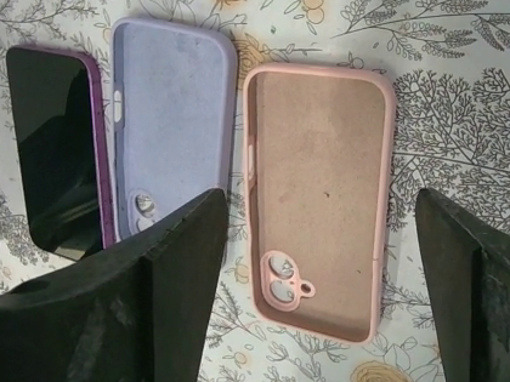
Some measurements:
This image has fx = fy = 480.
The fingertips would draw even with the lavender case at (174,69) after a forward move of 11.5 cm.
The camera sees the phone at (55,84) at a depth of 28.9 cm.
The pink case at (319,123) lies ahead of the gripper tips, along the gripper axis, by 7.8 cm.
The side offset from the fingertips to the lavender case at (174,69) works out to 7.9 cm to the left.
